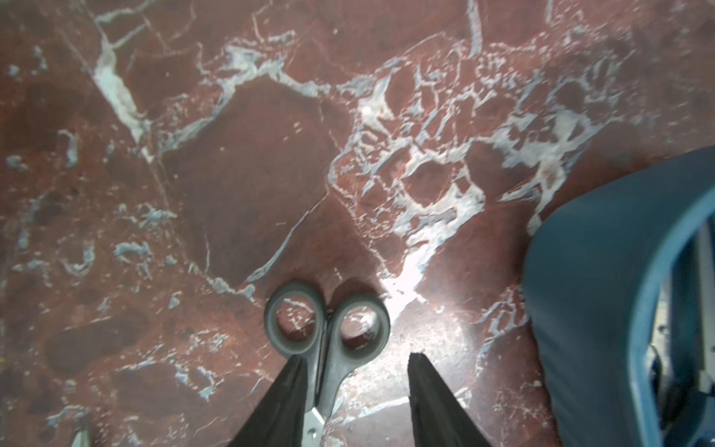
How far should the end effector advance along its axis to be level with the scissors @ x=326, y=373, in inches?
Around 1 inch
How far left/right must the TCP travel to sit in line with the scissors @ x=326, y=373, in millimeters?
17 millimeters left
